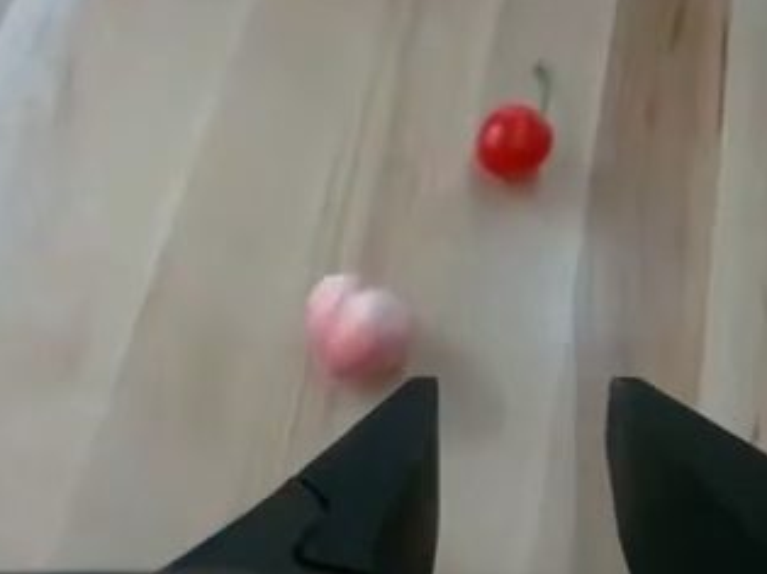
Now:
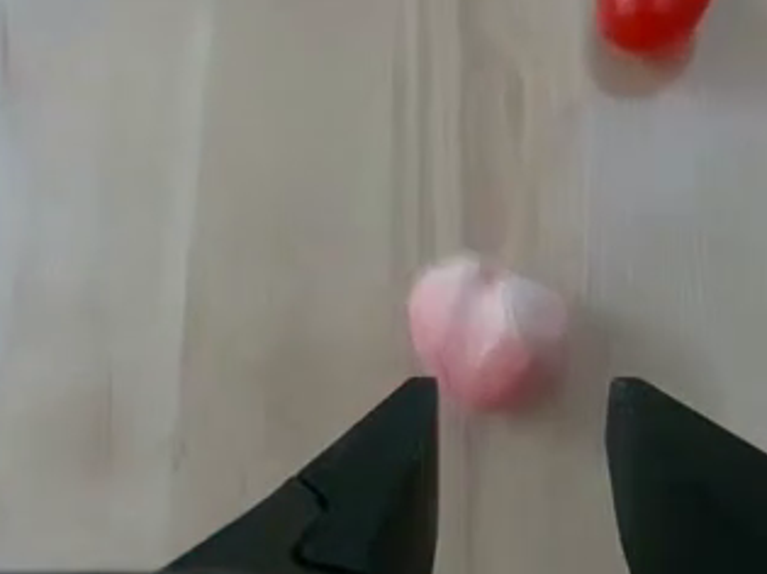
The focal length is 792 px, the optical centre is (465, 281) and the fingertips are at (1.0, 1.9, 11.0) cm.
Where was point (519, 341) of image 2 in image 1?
[372, 329]
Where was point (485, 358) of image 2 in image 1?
[346, 337]
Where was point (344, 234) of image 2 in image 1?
[276, 251]
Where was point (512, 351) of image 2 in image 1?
[365, 335]
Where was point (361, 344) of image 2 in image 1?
[270, 325]
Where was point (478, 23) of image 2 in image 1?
[399, 138]
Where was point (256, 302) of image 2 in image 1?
[204, 286]
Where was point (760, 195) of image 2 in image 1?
[559, 280]
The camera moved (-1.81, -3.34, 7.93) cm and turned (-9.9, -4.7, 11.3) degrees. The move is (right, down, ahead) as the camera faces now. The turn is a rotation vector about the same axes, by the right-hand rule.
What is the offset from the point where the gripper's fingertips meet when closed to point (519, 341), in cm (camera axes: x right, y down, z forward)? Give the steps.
In image 1: (372, 329)
Lens distortion: small
Without the rotation = (372, 329) rotated by (9.9, 4.7, -11.3) degrees = (435, 204)
Shift in y = 204 - 341 = -137 px
Pixels from centre = 204 - 281 = -77 px
Depth = (focal length * move down - pixels from centre * move ahead) / shift = (792 * (-3.34) - (-77) * 7.93) / (-137) = (-2645.28 - (-610.61)) / (-137) = -2034.67 / (-137) = 14.9 cm
Right of the camera = (x - centre x) * depth / focal length = (519 - 465) * 14.9 / 792 = 1.0 cm
Down from the camera = (y - centre y) * depth / focal length = (341 - 281) * 14.9 / 792 = 1.1 cm
Offset = (right, down, depth) - fingertips = (1.0, 1.1, 14.9) - (1.0, 1.9, 11.0) = (0.0, -0.8, 3.9) cm
Between the fingers? no
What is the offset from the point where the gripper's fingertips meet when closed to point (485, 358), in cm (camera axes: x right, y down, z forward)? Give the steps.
In image 1: (346, 337)
Lens distortion: small
Without the rotation = (346, 337) rotated by (9.9, 4.7, -11.3) degrees = (411, 216)
Shift in y = 216 - 358 = -142 px
Pixels from centre = 216 - 281 = -65 px
Depth = (focal length * move down - pixels from centre * move ahead) / shift = (792 * (-3.34) - (-65) * 7.93) / (-142) = (-2645.28 - (-515.45)) / (-142) = -2129.83 / (-142) = 15.0 cm
Right of the camera = (x - centre x) * depth / focal length = (485 - 465) * 15.0 / 792 = 0.4 cm
Down from the camera = (y - centre y) * depth / focal length = (358 - 281) * 15.0 / 792 = 1.5 cm
Offset = (right, down, depth) - fingertips = (0.4, 1.5, 15.0) - (1.0, 1.9, 11.0) = (-0.6, -0.4, 4.0) cm
Between the fingers? no
